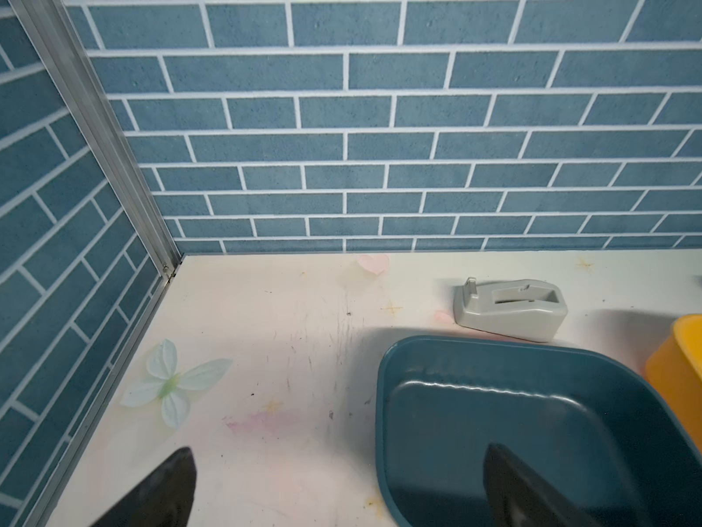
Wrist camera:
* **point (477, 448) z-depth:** 0.280 metres
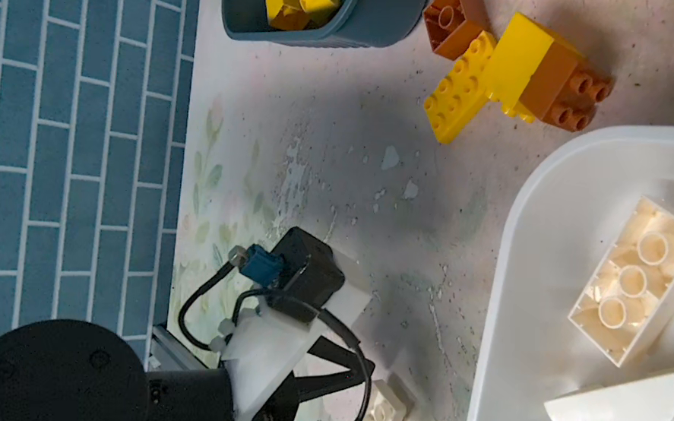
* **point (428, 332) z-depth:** 0.340 metres
